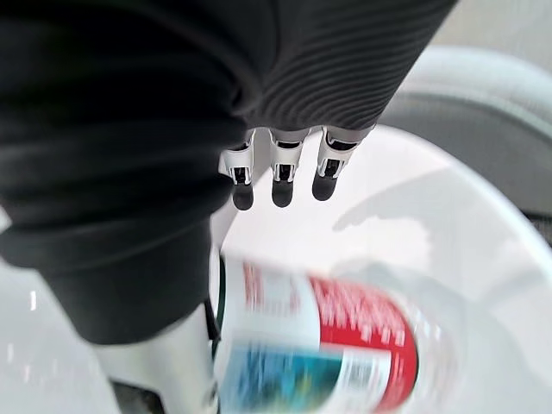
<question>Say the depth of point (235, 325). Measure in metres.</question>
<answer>approximately 0.11 metres</answer>
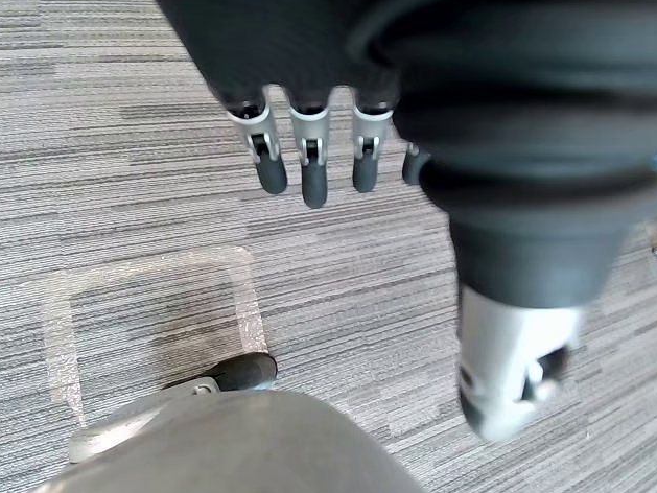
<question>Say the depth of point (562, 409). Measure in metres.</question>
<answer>approximately 0.71 metres</answer>
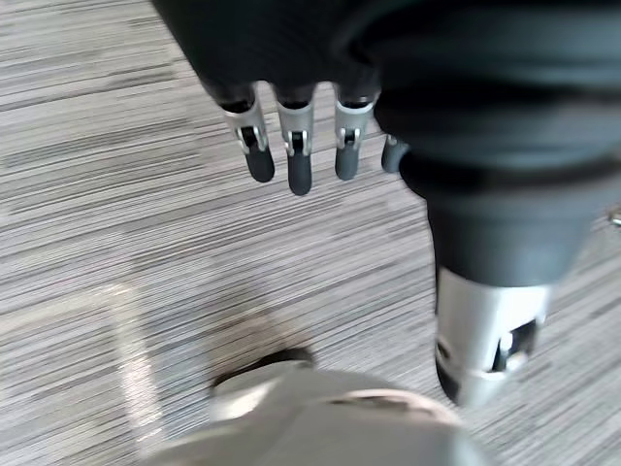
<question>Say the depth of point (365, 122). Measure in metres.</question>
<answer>approximately 0.13 metres</answer>
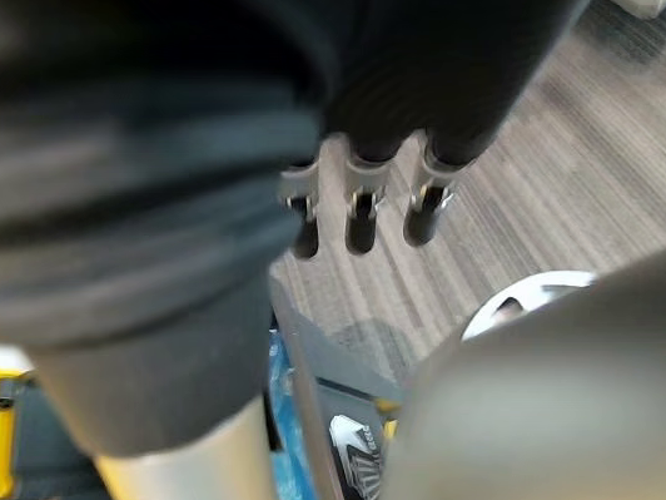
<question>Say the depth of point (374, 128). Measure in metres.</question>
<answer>approximately 0.08 metres</answer>
